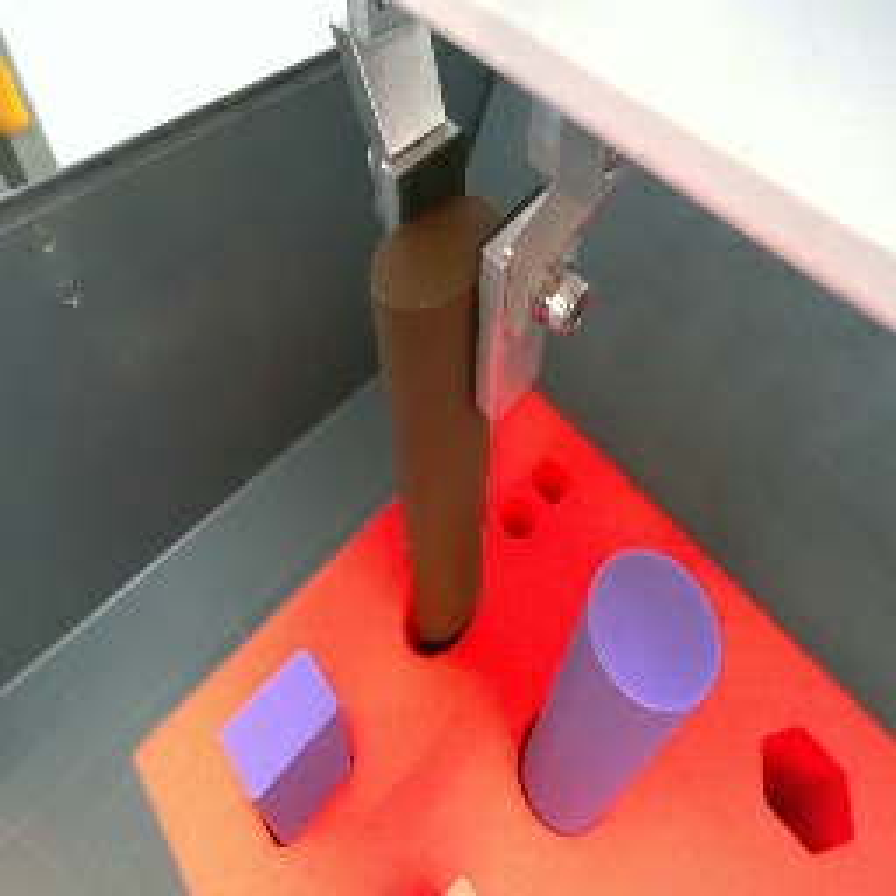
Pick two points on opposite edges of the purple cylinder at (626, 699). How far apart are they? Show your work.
Actual span ≈ 3.3 cm
Endpoints: (559, 672), (676, 720)
Apparent span = √((676 - 559)² + (720 - 672)²) = 126 px
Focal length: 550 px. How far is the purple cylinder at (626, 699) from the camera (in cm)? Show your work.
Depth = focal length × actual span / apparent span = 550 × 3.3 / 126 = 14.4 cm
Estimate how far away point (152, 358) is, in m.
0.274
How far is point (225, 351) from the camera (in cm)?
30.1
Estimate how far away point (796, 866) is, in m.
0.200
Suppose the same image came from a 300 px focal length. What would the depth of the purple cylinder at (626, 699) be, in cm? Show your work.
Depth = focal length × actual span / apparent span = 300 × 3.3 / 126 = 7.9 cm
